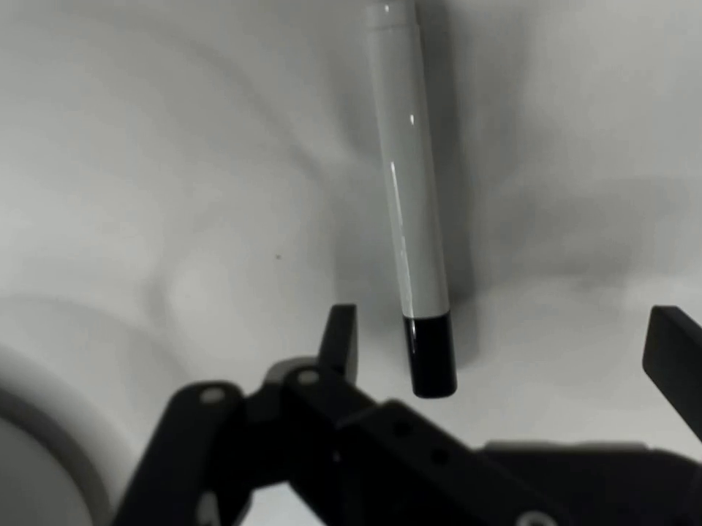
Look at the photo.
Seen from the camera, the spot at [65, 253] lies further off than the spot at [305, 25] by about 47 mm.
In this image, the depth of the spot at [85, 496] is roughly 276 mm.
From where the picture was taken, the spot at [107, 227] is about 217 mm away.
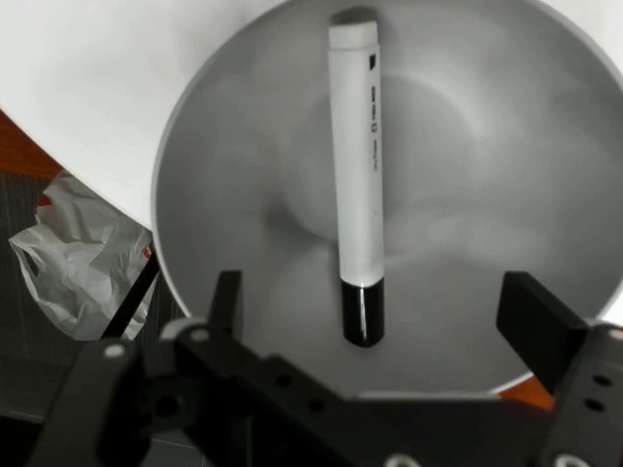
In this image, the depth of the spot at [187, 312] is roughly 191 mm.
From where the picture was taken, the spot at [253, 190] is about 222 mm away.
